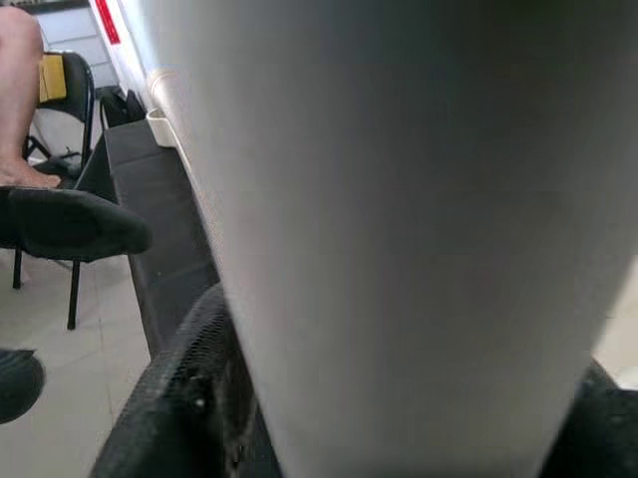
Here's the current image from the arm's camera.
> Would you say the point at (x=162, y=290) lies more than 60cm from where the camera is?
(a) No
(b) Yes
(a)
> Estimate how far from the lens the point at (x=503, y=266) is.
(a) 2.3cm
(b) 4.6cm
(b)
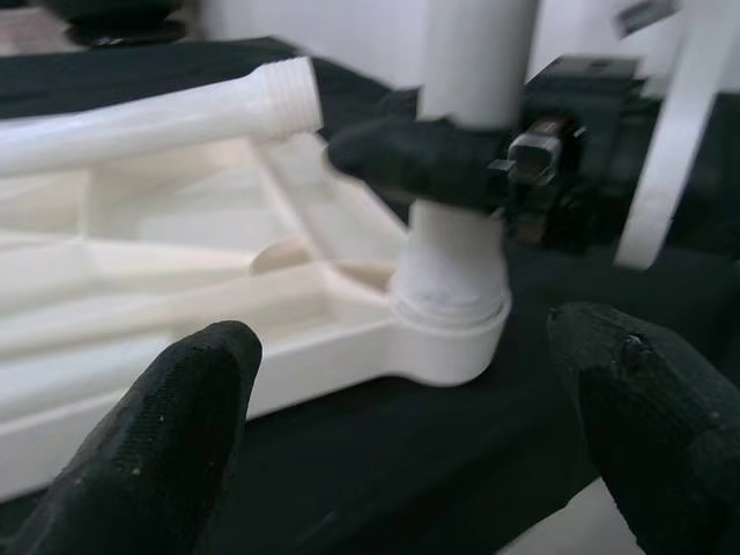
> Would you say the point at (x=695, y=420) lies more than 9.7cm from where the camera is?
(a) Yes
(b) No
(b)
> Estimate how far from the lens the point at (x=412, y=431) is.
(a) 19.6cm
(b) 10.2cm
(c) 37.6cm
(a)
